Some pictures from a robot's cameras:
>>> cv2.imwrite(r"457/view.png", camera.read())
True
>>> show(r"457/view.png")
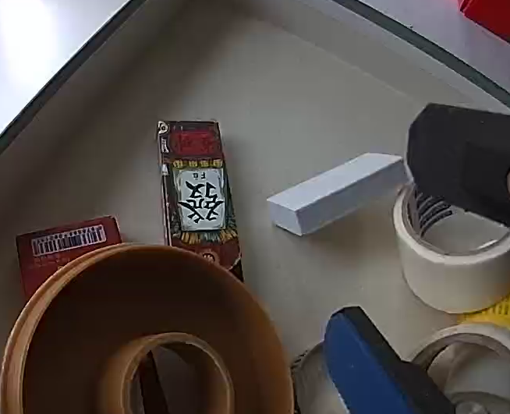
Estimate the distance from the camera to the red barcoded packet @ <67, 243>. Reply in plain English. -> The depth of the red barcoded packet @ <67, 243> is 5.6 inches.
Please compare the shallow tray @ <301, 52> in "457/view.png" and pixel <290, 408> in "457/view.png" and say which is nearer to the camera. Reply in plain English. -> Between the shallow tray @ <301, 52> in "457/view.png" and pixel <290, 408> in "457/view.png", the one more in the foreground is pixel <290, 408> in "457/view.png".
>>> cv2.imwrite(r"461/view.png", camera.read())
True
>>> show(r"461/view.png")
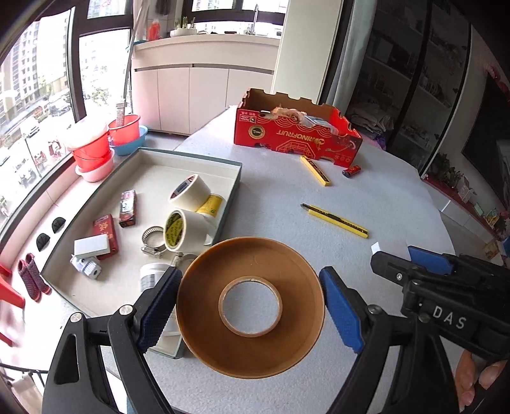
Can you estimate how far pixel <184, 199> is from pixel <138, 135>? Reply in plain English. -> Going straight from pixel <138, 135> to pixel <184, 199> covers 56.8 inches.
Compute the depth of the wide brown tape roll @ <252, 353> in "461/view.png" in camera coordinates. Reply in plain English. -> Relative to the camera, the wide brown tape roll @ <252, 353> in "461/view.png" sits at a depth of 3.5 inches.
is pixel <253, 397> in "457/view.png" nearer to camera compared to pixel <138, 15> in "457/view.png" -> Yep
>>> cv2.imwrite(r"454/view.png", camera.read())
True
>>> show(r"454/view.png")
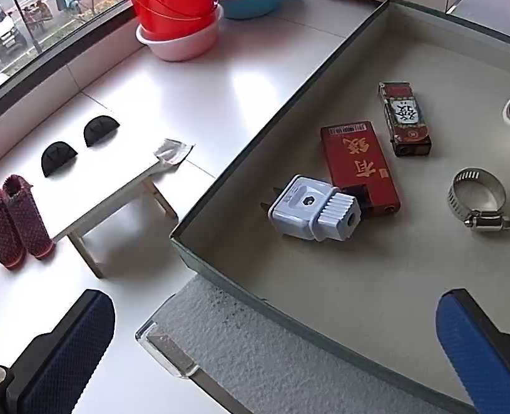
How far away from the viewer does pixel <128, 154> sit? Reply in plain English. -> The camera sees pixel <128, 154> at a depth of 30.9 inches.
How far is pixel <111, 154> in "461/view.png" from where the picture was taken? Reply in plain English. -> The distance from the camera to pixel <111, 154> in "461/view.png" is 42.1 inches.
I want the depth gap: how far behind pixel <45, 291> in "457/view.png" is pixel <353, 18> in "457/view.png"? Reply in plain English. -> From the camera, pixel <353, 18> in "457/view.png" is more distant than pixel <45, 291> in "457/view.png" by 4.5 inches.
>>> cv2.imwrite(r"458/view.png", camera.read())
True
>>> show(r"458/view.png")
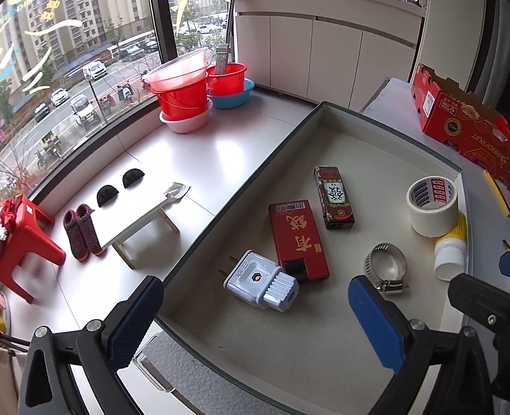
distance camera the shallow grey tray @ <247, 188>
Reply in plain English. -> The photo places the shallow grey tray @ <247, 188> at a depth of 6.4 inches.
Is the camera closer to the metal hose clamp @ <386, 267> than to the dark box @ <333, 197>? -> Yep
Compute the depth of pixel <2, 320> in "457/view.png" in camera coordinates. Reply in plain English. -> The distance between the camera and pixel <2, 320> in "457/view.png" comes out to 5.3 inches.
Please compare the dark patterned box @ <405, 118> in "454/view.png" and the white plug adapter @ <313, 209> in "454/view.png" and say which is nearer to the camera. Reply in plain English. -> Of the dark patterned box @ <405, 118> in "454/view.png" and the white plug adapter @ <313, 209> in "454/view.png", nearest the camera position is the white plug adapter.
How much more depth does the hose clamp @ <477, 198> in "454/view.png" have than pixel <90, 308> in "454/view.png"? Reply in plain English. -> The depth offset of the hose clamp @ <477, 198> in "454/view.png" relative to pixel <90, 308> in "454/view.png" is 4.2 inches.
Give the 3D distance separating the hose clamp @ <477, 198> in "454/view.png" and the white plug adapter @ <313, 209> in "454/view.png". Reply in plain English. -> The distance of the hose clamp @ <477, 198> in "454/view.png" from the white plug adapter @ <313, 209> in "454/view.png" is about 4.2 inches.
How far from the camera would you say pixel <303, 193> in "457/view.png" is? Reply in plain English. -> The photo places pixel <303, 193> in "457/view.png" at a depth of 6.8 inches.
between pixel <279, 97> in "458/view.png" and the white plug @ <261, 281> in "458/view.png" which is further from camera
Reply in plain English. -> Checking pixel <279, 97> in "458/view.png" against the white plug @ <261, 281> in "458/view.png", the farther from the camera turns out to be pixel <279, 97> in "458/view.png".
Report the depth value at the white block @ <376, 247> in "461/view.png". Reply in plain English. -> The distance between the lens and the white block @ <376, 247> in "461/view.png" is 5.7 inches.
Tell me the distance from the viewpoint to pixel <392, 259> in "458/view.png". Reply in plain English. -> The distance between the camera and pixel <392, 259> in "458/view.png" comes out to 6.1 inches.
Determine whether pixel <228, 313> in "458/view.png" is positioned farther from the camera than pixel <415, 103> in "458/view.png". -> Nope
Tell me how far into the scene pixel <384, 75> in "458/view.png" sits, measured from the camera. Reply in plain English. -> Pixel <384, 75> in "458/view.png" sits 33.7 inches from the camera.
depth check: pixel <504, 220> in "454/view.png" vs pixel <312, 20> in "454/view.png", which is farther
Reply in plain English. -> Between pixel <504, 220> in "454/view.png" and pixel <312, 20> in "454/view.png", the one lying at greater depth is pixel <312, 20> in "454/view.png".
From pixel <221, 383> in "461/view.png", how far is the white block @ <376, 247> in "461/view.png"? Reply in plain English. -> A straight line from pixel <221, 383> in "461/view.png" to the white block @ <376, 247> in "461/view.png" would be 7.7 inches long.
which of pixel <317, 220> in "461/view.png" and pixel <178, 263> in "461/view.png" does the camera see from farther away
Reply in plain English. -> Of pixel <317, 220> in "461/view.png" and pixel <178, 263> in "461/view.png", the one with the larger depth is pixel <317, 220> in "461/view.png".
